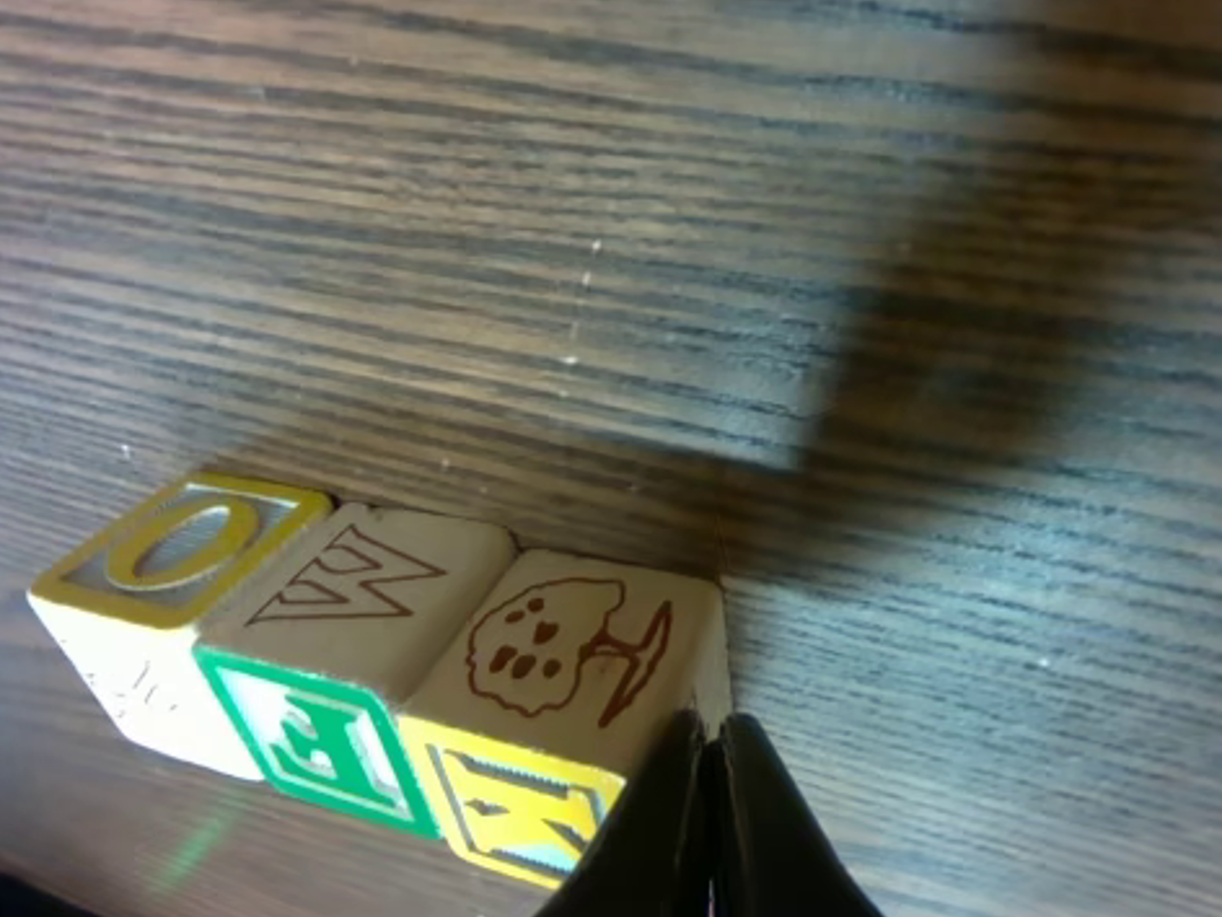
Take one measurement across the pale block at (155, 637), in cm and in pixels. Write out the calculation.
True size ≈ 3.9 cm
Edge pixels: (129, 736), (201, 471)
Size in the image = √((201 - 129)² + (736 - 471)²) = 275 px
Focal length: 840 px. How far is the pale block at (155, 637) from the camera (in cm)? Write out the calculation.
Distance = focal length × true size / size in the image = 840 × 3.9 / 275 = 11.9 cm
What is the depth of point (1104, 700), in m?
0.10
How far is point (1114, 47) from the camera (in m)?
0.06
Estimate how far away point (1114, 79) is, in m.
0.06
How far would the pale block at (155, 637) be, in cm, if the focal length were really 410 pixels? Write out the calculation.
Distance = focal length × true size / size in the image = 410 × 3.9 / 275 = 5.8 cm
